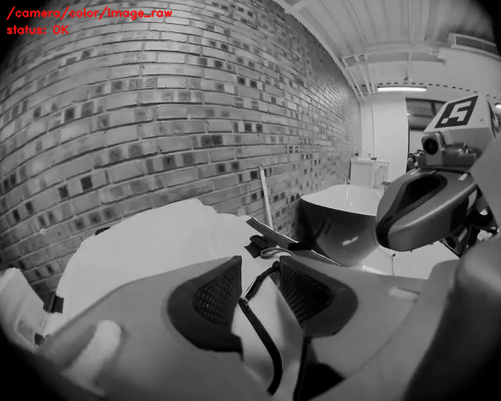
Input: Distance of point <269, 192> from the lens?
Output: 0.761 meters
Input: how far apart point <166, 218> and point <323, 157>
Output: 1.391 meters
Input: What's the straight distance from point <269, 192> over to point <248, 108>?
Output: 0.479 meters
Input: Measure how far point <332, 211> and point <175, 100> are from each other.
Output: 0.961 meters
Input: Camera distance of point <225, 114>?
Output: 0.483 meters
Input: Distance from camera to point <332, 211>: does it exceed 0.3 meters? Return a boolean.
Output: true
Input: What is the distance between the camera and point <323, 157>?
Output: 1.150 meters
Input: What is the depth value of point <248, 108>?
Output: 0.538 meters
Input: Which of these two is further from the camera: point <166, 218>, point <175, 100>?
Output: point <175, 100>
